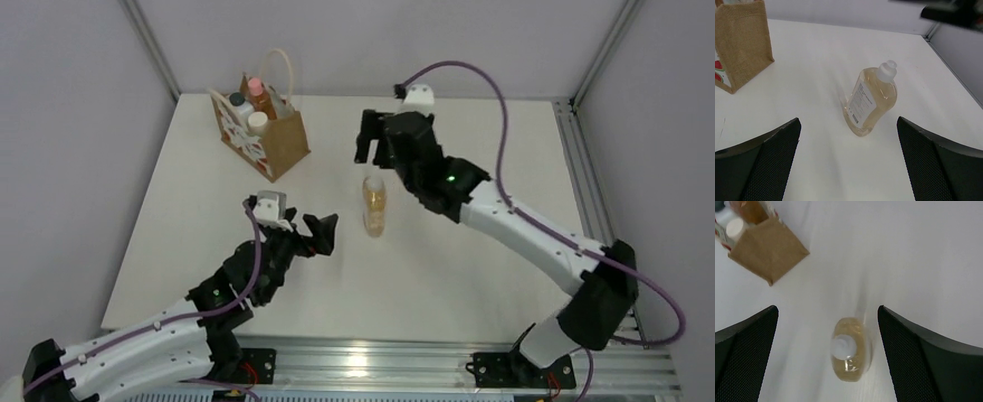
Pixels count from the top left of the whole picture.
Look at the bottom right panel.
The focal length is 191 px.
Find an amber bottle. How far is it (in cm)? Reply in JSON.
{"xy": [850, 350], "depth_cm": 22.7}
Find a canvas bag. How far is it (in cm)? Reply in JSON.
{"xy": [767, 249], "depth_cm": 43.2}
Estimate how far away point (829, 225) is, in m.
0.518
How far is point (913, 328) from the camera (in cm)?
9.6
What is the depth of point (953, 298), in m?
0.373
